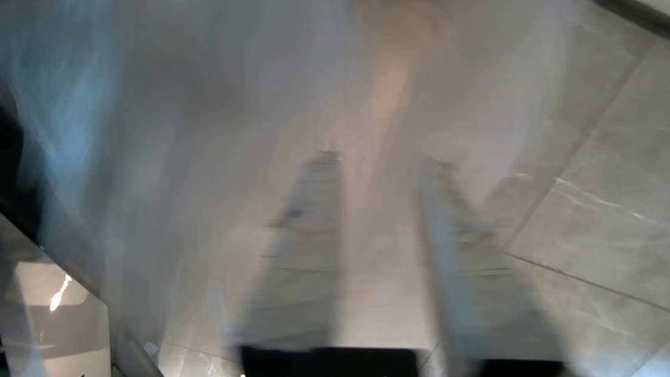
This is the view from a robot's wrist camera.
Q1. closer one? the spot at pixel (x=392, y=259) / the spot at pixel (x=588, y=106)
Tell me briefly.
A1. It's the spot at pixel (x=588, y=106).

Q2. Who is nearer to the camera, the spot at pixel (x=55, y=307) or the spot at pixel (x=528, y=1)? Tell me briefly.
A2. Going with the spot at pixel (x=55, y=307).

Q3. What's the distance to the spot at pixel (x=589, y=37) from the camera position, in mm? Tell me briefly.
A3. Approximately 485 millimeters.

